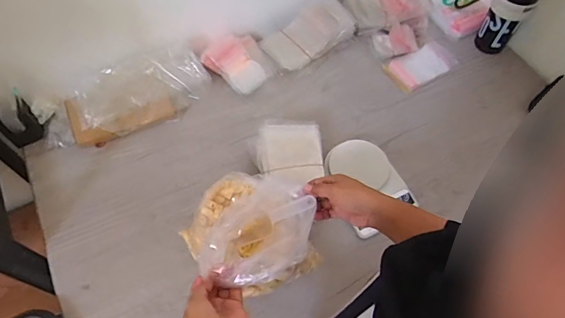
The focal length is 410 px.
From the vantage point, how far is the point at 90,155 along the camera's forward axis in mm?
828

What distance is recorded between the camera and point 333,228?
0.763 meters

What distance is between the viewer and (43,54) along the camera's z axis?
2.563ft

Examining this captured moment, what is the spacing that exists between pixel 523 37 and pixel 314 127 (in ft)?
1.860

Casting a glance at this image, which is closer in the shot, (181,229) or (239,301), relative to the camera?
(239,301)

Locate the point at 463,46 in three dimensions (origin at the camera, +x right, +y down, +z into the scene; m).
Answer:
(0.441, -0.274, 1.002)

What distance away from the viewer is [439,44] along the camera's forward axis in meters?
0.993

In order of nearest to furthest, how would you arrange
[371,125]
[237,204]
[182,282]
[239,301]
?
1. [239,301]
2. [237,204]
3. [182,282]
4. [371,125]

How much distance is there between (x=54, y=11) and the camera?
0.747 m

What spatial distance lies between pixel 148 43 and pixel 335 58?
417mm

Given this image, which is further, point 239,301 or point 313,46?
point 313,46

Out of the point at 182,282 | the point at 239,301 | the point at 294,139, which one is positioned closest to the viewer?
the point at 239,301

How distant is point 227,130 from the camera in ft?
2.868

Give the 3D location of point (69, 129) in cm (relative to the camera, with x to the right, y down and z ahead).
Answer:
(-43.2, -6.1, 83.0)

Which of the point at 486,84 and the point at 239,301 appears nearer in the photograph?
the point at 239,301

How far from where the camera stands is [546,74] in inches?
39.53

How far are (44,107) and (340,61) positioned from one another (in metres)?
0.646

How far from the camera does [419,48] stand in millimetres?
969

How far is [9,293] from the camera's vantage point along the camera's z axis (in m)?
0.931

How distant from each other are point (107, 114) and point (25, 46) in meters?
0.186

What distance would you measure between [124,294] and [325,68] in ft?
2.053

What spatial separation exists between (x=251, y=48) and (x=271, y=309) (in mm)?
559

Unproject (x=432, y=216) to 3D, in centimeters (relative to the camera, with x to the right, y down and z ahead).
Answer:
(20.8, 8.0, 57.0)
